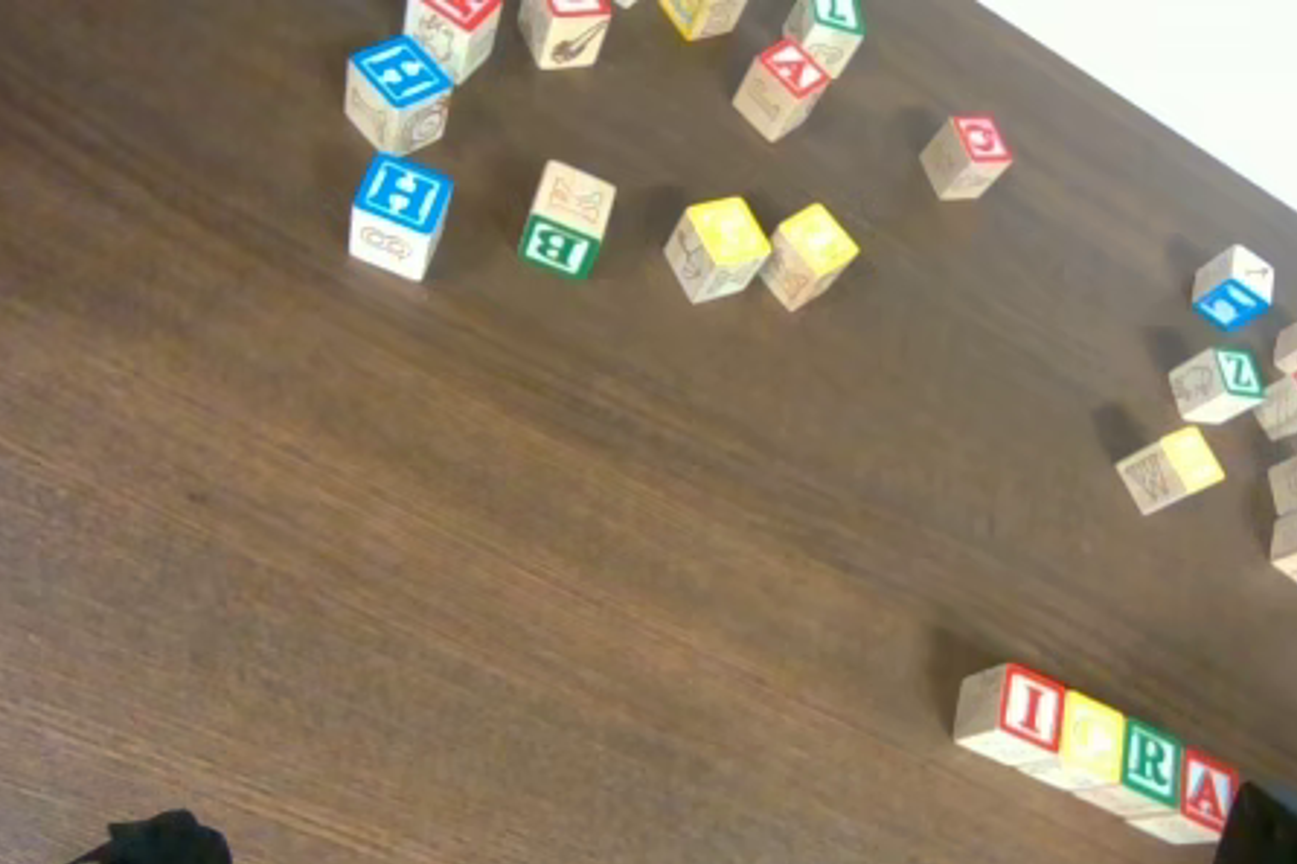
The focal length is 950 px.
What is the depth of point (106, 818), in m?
0.275
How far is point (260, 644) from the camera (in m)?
0.306
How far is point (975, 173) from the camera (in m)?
0.498
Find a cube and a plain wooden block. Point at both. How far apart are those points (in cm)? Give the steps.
Cube: at (1173, 466), depth: about 46.1 cm
Plain wooden block: at (713, 248), depth: about 39.7 cm
Offset in the image plane: about 24.3 cm
Depth offset = 46.1 - 39.7 = 6.4 cm
Straight-line distance = sqrt(offset in the image plane^2 + depth offset^2) = sqrt(24.3^2 + 6.4^2) = 25.1 cm
